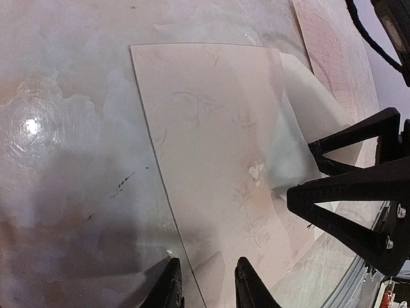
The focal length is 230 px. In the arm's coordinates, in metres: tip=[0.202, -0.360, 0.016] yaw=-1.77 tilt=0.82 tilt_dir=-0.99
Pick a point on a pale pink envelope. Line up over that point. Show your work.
Pale pink envelope: pixel (205, 128)
Where the gripper would land: (195, 260)
Gap right in the picture ≈ 0.006 m
Gap up in the picture ≈ 0.065 m
Picture right, in the arm's axes = (cos(yaw), sin(yaw)) = (cos(-1.77), sin(-1.77)) = (-0.198, -0.980)
Picture up, in the arm's axes = (-sin(yaw), cos(yaw)) = (0.980, -0.198)
Move = gap right × picture right + gap up × picture up = 0.006 × (-0.198, -0.980) + 0.065 × (0.980, -0.198) = (0.063, -0.019) m
Goal = tip + move = (0.202, -0.360) + (0.063, -0.019) = (0.265, -0.379) m
Distance to move = √(0.063² + (-0.019)²) = 0.066 m
Already lined up (within 0.02 m)? 0.066 ≥ 0.02, so no
